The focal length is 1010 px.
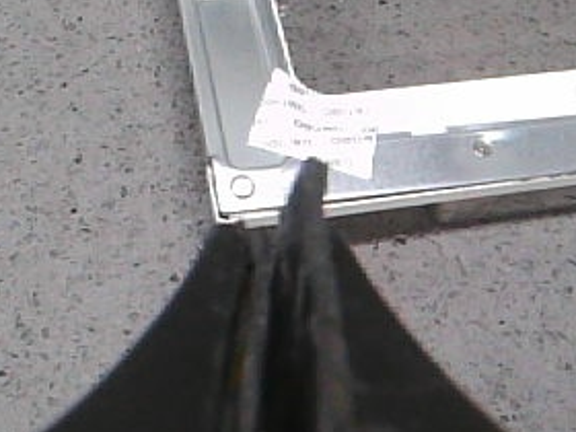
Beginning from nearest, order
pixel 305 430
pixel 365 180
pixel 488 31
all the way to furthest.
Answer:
pixel 305 430
pixel 365 180
pixel 488 31

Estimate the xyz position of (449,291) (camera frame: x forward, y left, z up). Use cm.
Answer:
(31.6, -5.0, -2.3)

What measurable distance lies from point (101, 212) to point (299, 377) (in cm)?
23.2

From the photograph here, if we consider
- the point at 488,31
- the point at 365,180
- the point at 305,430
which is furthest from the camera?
the point at 488,31

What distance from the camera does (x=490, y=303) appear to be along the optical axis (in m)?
0.315

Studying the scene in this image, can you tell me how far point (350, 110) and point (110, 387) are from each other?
0.230 meters

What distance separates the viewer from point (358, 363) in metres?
0.088

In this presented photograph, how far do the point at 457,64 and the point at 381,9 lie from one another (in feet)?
0.122

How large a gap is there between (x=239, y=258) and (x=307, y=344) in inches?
0.77

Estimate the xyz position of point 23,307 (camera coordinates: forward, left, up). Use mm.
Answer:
(302, 77, -26)

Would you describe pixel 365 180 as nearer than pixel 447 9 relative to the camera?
Yes

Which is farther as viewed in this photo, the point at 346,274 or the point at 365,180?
the point at 365,180

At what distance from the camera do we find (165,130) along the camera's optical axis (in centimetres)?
34.0

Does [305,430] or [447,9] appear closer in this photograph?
[305,430]

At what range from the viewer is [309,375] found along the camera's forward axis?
3.63 inches

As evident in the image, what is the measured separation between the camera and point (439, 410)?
0.082 m

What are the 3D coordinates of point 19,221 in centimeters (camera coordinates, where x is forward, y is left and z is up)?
(31.7, 8.3, -0.1)

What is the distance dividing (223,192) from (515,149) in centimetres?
9.0

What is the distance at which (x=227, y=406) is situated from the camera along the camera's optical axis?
0.083 meters

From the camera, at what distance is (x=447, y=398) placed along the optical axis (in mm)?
84

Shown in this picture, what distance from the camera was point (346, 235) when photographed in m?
0.324

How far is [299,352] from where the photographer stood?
100 mm

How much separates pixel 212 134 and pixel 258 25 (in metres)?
0.045
